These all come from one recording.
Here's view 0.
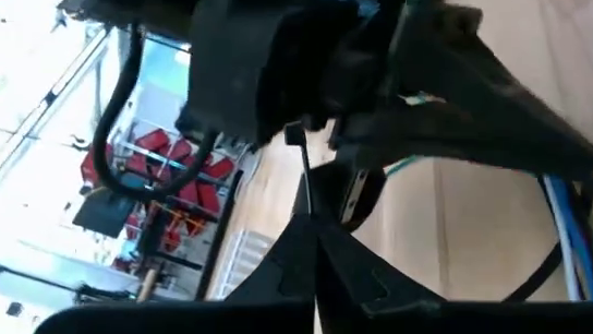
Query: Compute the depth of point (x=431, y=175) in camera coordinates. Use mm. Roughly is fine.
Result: 229
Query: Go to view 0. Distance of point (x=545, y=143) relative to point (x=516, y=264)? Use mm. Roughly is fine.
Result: 57
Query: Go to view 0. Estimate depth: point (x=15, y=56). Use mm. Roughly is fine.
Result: 3266
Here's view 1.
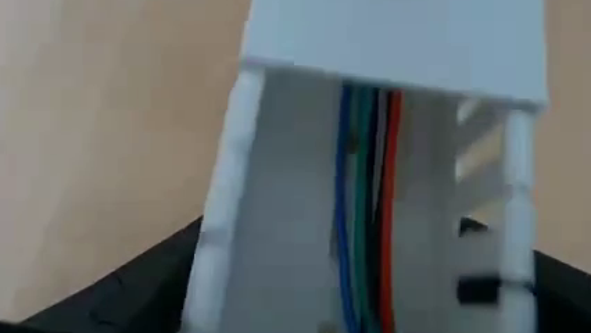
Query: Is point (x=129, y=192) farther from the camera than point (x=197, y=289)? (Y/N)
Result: Y.
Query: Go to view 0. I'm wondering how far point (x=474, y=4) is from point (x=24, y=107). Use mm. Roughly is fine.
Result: 4042
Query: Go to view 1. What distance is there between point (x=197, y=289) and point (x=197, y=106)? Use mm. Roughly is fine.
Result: 78
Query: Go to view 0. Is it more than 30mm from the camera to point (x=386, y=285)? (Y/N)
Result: Y.
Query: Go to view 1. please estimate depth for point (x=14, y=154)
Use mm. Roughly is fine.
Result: 137
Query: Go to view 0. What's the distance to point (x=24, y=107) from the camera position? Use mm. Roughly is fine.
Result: 3232
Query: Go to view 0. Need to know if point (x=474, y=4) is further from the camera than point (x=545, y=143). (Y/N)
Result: Y.
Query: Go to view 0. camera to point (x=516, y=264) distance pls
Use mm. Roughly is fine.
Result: 153
